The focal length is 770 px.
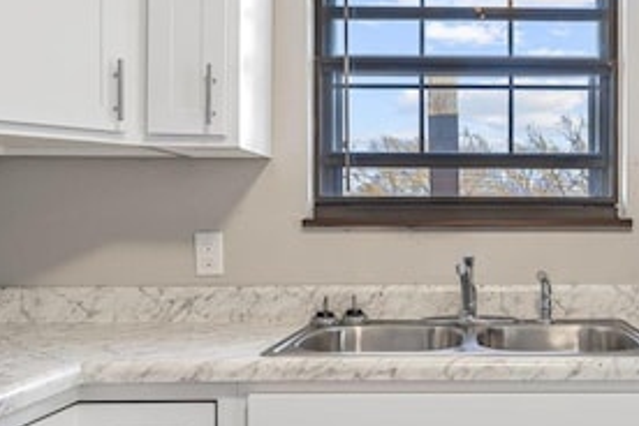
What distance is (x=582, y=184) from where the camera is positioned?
223cm

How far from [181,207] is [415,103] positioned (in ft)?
2.45

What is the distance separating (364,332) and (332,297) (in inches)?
6.5

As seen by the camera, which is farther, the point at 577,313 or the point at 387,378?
the point at 577,313

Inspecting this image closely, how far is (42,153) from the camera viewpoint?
239 centimetres

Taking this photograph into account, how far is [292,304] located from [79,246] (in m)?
0.64

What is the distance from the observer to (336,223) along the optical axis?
2.27 metres

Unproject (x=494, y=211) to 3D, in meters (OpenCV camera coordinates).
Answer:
(0.52, 0.00, 2.23)

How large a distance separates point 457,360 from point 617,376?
12.8 inches

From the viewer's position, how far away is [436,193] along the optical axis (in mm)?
2303

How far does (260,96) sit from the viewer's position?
2.20 m

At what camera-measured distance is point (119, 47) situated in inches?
79.4

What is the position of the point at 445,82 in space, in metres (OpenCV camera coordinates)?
(0.39, -0.40, 2.33)

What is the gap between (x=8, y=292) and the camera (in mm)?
2395

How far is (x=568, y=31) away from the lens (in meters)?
2.26

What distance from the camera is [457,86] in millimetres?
2323

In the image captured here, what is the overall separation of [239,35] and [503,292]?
0.98 m

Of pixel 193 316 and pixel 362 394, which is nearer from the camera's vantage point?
pixel 362 394

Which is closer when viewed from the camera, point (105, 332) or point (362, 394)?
point (362, 394)

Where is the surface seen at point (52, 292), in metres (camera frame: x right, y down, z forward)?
(-0.73, 0.23, 2.37)

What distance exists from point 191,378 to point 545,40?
55.8 inches
